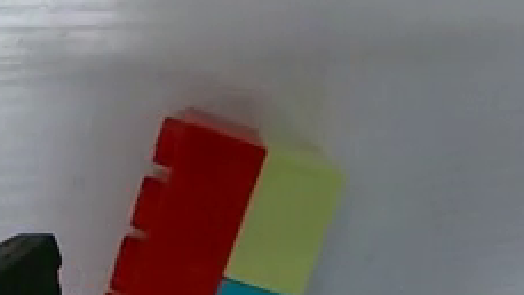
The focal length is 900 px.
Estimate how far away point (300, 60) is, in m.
0.234
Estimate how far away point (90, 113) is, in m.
0.228
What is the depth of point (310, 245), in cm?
21.1
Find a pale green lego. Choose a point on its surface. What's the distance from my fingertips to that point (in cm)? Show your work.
Where the fingertips would meet: at (295, 264), depth: about 14.9 cm
Pale green lego: at (298, 188), depth: about 20.9 cm
Forward = object depth - fingertip depth = 20.9 - 14.9 = 6.0 cm
Right of the fingertips: about -0.2 cm
Down from the fingertips: about -1.1 cm
Distance = sqrt(forward^2 + right^2 + down^2) = sqrt(6.0^2 + (-0.2)^2 + (-1.1)^2) = 6.1 cm
